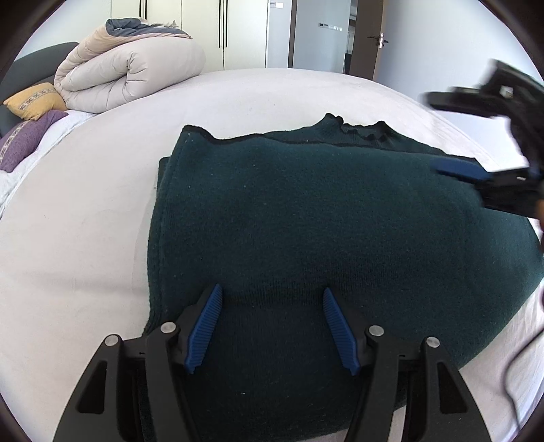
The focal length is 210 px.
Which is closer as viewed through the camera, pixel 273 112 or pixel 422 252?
pixel 422 252

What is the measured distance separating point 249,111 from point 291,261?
29.3 centimetres

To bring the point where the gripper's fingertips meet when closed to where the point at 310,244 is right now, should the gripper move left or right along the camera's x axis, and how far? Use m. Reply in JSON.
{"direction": "right", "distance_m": 0.022}

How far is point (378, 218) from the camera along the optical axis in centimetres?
13.1

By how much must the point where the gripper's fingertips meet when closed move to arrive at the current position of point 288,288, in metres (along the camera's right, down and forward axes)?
(0.009, -0.007, -0.022)

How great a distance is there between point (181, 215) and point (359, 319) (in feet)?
0.38

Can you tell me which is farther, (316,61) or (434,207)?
(316,61)

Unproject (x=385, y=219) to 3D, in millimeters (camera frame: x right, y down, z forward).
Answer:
(78, -11, 130)

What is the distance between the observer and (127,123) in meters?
0.33

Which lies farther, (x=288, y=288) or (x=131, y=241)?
(x=131, y=241)

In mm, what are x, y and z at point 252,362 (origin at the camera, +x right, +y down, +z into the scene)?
(-10, 62, 90)

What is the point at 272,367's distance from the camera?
89 millimetres

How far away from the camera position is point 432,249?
119 mm

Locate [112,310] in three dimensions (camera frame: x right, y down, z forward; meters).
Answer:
(-0.099, 0.046, 0.095)

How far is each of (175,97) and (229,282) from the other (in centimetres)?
58.0

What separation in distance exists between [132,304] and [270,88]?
0.55m

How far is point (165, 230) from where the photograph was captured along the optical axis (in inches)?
4.66

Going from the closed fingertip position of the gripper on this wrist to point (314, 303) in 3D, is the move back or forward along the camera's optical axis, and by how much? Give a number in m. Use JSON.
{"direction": "back", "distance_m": 0.024}

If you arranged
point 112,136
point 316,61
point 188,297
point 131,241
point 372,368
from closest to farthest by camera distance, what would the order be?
1. point 372,368
2. point 188,297
3. point 131,241
4. point 112,136
5. point 316,61

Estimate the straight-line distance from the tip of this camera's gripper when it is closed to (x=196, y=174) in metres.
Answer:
0.10

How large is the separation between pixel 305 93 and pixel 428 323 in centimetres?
51.3

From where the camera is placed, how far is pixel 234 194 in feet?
0.45

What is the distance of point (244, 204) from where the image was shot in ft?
0.44

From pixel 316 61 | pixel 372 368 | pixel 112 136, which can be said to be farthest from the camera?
pixel 316 61

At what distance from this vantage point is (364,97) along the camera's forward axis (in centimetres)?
47.3

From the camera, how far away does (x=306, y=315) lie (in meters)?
0.10

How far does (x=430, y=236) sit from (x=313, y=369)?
125 mm
